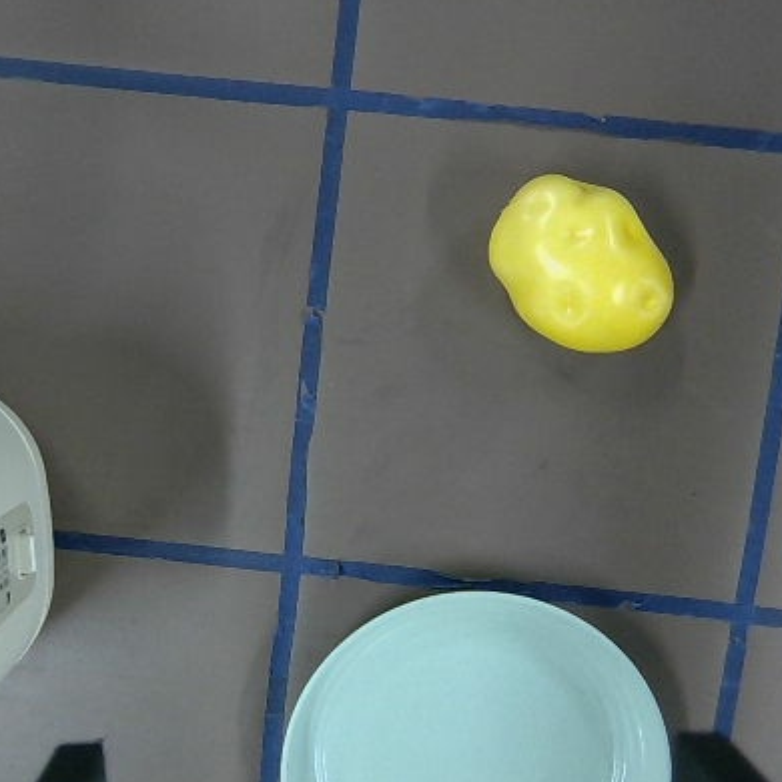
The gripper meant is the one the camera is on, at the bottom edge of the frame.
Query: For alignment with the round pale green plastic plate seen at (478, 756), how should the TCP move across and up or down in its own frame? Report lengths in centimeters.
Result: right by 7.4, then down by 15.2
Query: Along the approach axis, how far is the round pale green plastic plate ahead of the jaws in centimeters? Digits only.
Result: 32.3
